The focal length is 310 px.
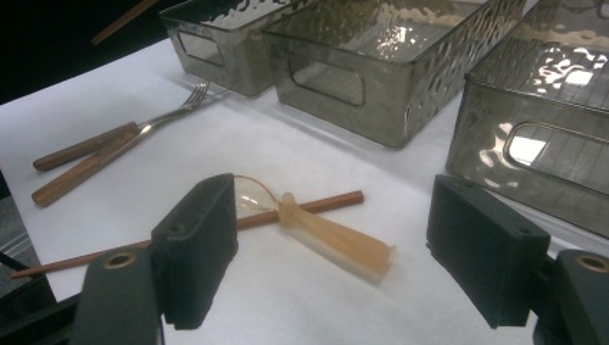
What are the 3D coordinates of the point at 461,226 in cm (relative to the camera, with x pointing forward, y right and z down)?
(8.5, 4.3, 1.4)

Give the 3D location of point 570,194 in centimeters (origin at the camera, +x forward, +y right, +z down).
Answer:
(17.7, 15.3, 1.2)

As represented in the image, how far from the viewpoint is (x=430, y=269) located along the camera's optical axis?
185 millimetres

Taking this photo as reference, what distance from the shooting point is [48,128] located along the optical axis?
1.194ft

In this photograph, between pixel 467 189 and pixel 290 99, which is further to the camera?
pixel 290 99

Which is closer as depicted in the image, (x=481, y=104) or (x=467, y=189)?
(x=467, y=189)

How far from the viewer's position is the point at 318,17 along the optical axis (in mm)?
343

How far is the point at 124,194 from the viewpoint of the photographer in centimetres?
26.5

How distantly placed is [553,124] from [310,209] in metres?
0.149

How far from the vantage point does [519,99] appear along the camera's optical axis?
0.166 m

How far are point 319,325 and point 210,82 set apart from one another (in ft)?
1.043

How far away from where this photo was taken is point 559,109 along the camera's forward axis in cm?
15.5

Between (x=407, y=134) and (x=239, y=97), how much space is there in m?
0.196

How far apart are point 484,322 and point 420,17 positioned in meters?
0.410

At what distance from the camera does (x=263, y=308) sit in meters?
0.182

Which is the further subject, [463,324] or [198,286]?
[463,324]

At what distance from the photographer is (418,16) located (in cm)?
43.7

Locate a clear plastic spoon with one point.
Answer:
(331, 233)
